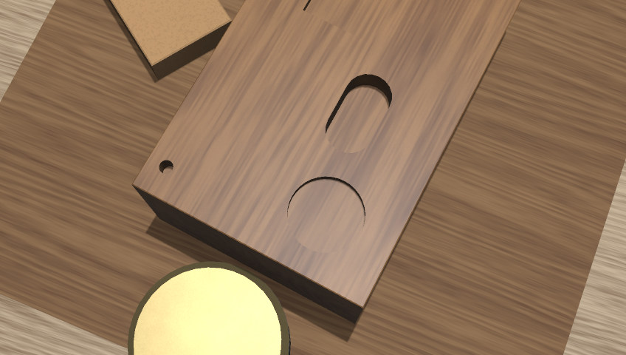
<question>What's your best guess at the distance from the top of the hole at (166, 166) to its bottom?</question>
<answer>0.011 m.</answer>
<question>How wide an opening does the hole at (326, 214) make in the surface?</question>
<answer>0.038 m.</answer>
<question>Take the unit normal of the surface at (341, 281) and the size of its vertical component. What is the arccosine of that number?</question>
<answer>0 deg.</answer>
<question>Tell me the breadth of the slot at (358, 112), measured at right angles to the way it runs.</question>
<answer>0.024 m.</answer>
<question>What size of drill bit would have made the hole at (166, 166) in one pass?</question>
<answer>0.007 m.</answer>
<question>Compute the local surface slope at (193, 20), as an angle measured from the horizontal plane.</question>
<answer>0 deg.</answer>
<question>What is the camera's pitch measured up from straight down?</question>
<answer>16 deg.</answer>
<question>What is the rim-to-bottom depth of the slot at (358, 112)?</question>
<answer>0.015 m.</answer>
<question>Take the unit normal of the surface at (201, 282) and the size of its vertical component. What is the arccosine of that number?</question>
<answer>0 deg.</answer>
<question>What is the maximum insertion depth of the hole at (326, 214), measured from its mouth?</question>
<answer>0.004 m.</answer>
